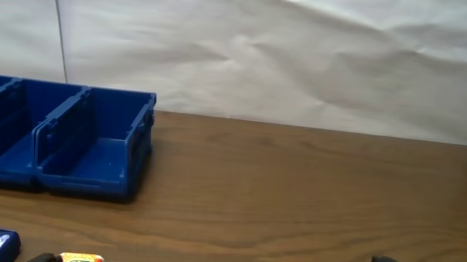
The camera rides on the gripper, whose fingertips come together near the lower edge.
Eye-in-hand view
Do we move right or left to line up with the blue three-compartment tray seen at (143, 145)? left
How far must the end effector move forward until its tips are level with the blue three-compartment tray seen at (143, 145)? 29.7 centimeters
